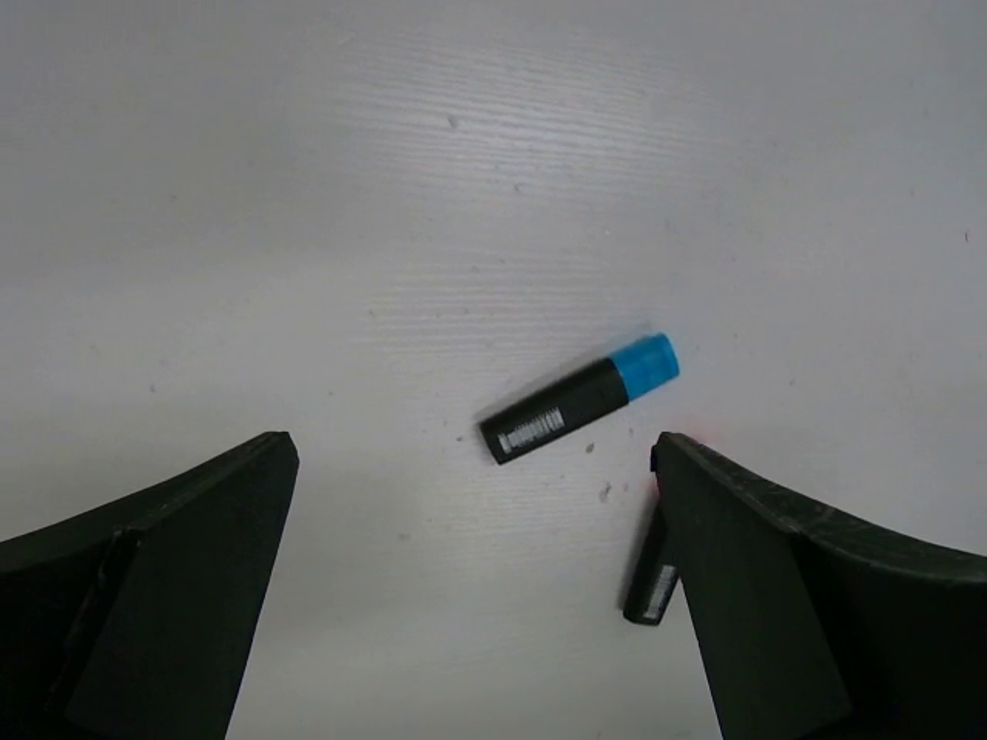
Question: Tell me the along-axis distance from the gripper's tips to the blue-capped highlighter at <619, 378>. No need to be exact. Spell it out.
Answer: eleven centimetres

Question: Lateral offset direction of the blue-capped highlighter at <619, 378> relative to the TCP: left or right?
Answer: right

